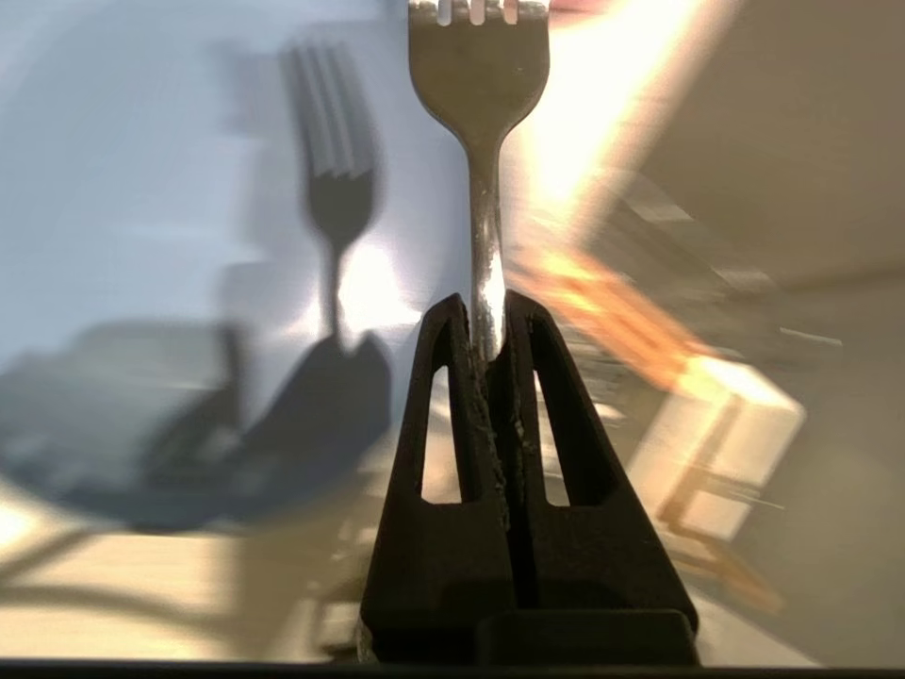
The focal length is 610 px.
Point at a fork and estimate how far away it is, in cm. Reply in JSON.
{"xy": [320, 76], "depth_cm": 21.6}
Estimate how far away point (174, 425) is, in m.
0.21
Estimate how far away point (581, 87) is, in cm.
26.5
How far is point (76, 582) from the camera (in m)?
0.20
